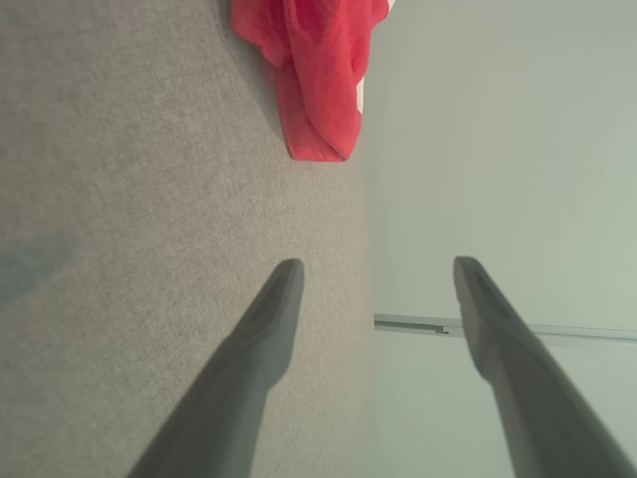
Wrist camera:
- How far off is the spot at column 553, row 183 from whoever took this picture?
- Looks like 712 millimeters.
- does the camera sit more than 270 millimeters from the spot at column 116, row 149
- No
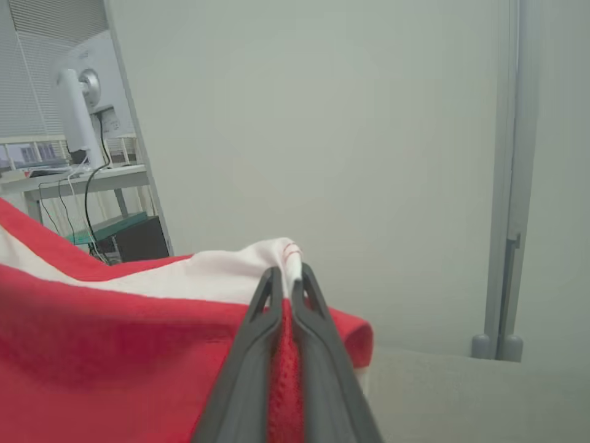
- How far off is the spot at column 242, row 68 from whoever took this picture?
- Looks like 792 millimeters.
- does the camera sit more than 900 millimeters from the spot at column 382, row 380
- No
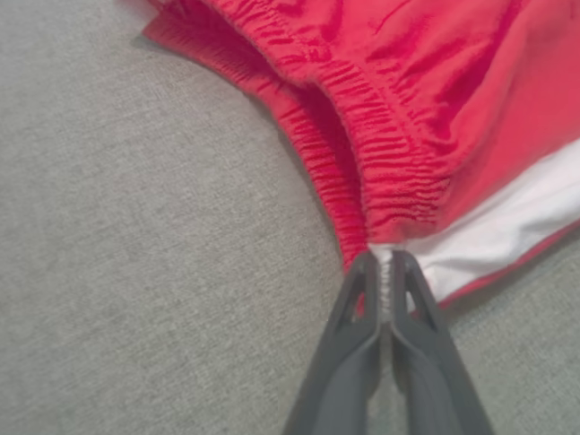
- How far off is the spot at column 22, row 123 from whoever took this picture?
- Looks like 190 millimeters.
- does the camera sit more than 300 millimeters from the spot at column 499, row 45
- No
